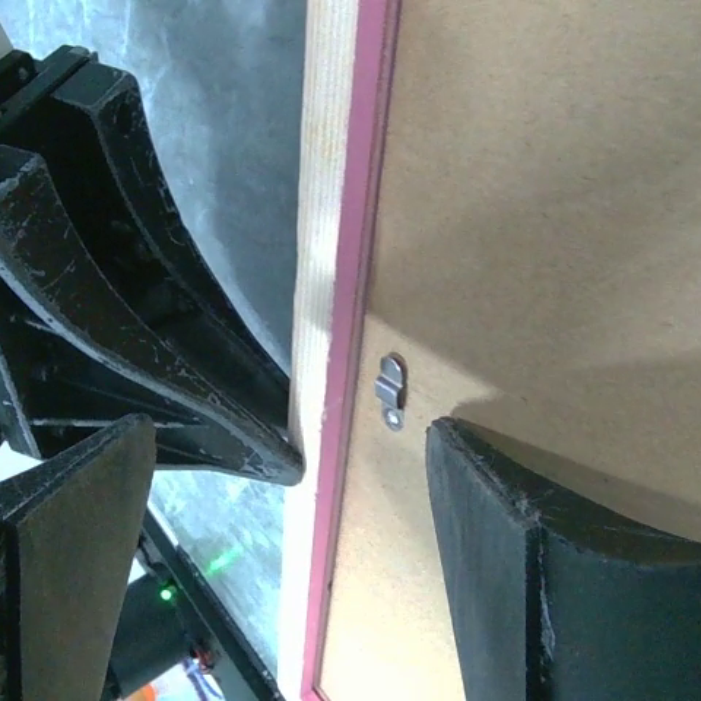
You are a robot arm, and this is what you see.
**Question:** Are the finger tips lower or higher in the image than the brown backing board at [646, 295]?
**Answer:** Lower.

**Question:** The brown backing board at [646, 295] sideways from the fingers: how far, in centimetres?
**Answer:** Right 5.9 cm.

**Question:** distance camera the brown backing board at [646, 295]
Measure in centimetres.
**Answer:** About 10.1 cm.

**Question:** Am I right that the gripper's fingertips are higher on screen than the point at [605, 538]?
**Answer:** Yes.

